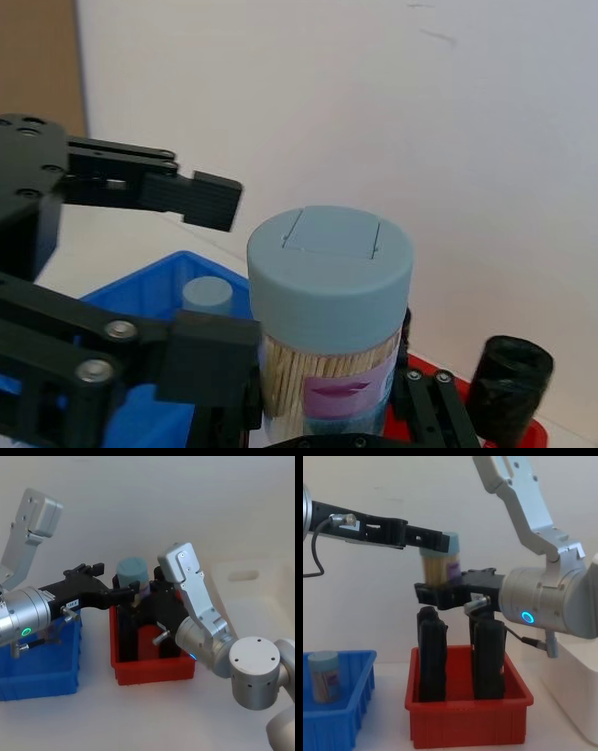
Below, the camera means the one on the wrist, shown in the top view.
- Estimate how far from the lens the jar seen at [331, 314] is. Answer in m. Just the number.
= 0.102
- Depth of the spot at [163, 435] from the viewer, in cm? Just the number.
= 31.5
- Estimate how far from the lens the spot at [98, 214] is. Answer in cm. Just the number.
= 70.6
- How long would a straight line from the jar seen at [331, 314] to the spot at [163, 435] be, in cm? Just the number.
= 27.3
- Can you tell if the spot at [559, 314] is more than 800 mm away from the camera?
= nope
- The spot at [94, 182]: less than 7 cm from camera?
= nope
